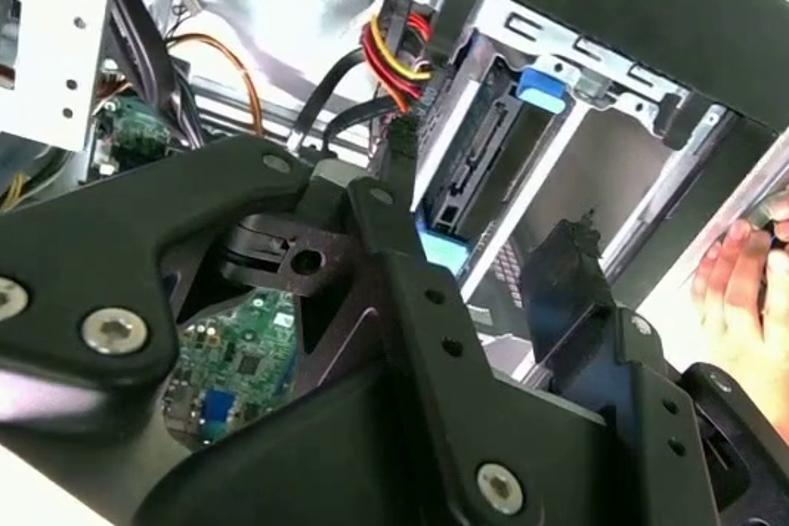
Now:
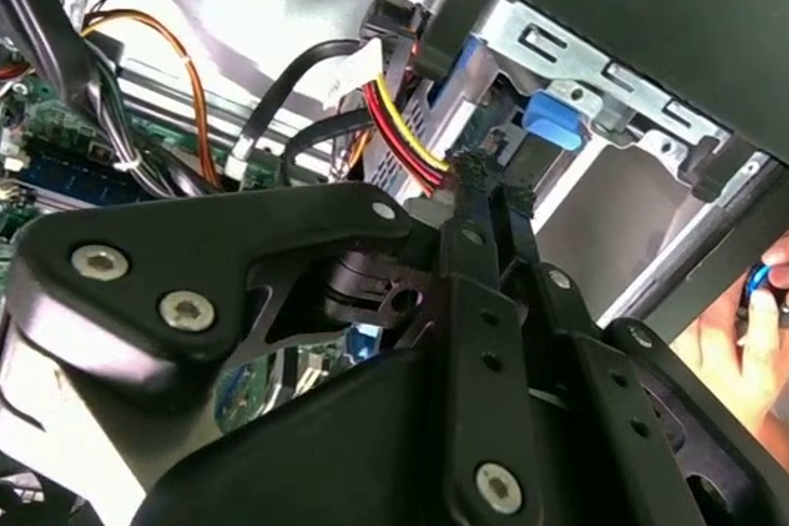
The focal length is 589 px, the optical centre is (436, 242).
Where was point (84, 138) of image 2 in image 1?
[161, 145]
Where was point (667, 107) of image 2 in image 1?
[630, 71]
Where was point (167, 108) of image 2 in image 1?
[229, 116]
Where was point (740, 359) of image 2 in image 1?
[762, 326]
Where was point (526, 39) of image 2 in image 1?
[510, 24]
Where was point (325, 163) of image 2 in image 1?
[363, 155]
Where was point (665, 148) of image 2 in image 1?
[638, 107]
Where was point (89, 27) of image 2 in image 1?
[165, 50]
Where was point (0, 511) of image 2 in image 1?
hidden
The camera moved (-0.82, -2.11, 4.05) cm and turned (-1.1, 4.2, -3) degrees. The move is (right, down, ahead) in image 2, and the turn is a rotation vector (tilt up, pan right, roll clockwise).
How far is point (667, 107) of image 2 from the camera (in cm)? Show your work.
Match in image 1: (630, 71)
Lens distortion: small
With the camera's turn undone = (630, 71) rotated by (1.1, -4.2, 3) degrees = (593, 72)
Shift in x = 593 - 667 = -74 px
Pixels from centre = 593 - 436 = 157 px
Depth = (focal length * move right - pixels from centre * move ahead) / shift = (589 * (-0.82) - 157 * 4.05) / (-74) = (-482.98 - 635.85) / (-74) = -1118.83 / (-74) = 15.1 cm
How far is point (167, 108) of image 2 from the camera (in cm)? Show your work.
Match in image 1: (229, 116)
Lens distortion: small
With the camera's turn undone = (229, 116) rotated by (1.1, -4.2, 3) degrees = (186, 88)
Shift in y = 88 - 108 = -20 px
Pixels from centre = 88 - 242 = -154 px
Depth = (focal length * move down - pixels from centre * move ahead) / shift = (589 * (-2.11) - (-154) * 4.05) / (-20) = (-1242.79 - (-623.7)) / (-20) = -619.09 / (-20) = 31.0 cm
